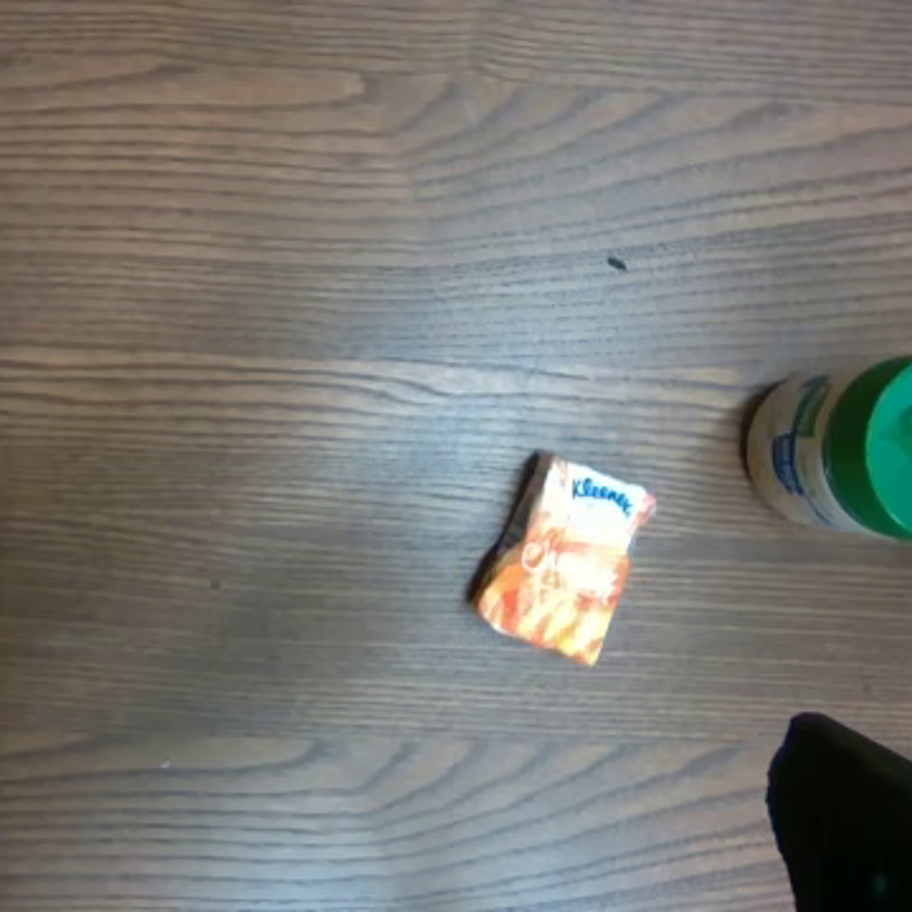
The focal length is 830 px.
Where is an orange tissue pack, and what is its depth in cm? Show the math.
Location: (561, 558)
Endpoints: (531, 641), (594, 473)
Span in pixels = sqrt((594 - 531)^2 + (641 - 473)^2) = 179 px
Real span ≈ 7.2 cm
Distance from the camera = focal length * real span / span in pixels = 830 * 7.2 / 179 = 33.4 cm
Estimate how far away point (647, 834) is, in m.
0.360
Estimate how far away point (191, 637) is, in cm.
35.1
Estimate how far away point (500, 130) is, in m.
0.354
